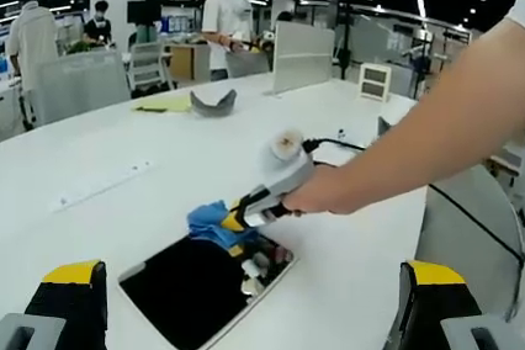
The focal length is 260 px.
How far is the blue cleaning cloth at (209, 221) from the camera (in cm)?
42.4
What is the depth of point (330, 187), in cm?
30.5
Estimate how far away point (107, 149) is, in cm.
67.3
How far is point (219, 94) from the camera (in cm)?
124.1
